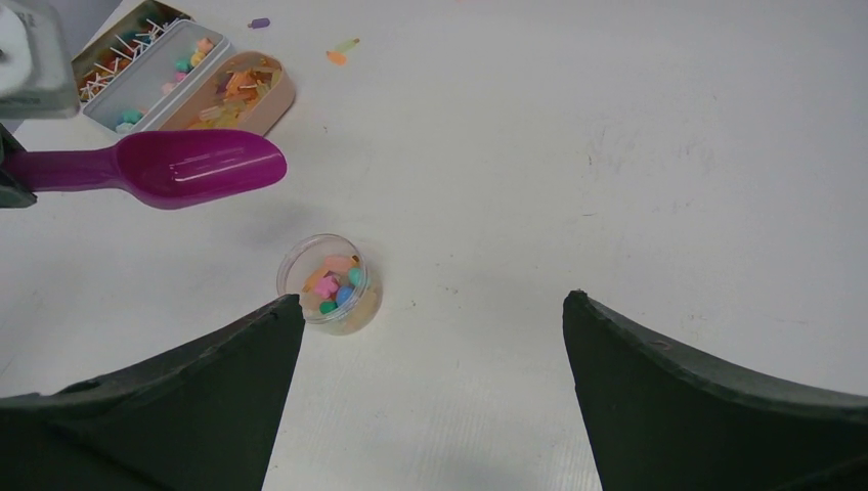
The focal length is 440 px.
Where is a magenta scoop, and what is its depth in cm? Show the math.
Location: (179, 169)
Opposite edges: (143, 132), (145, 204)
Size in pixels = √((145 - 143)² + (204 - 132)²) = 72 px
Real size ≈ 5.4 cm
Depth = focal length · real size / size in pixels = 440 · 5.4 / 72 = 33.0 cm
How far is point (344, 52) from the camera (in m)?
0.613
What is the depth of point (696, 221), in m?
0.424
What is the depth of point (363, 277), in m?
0.394
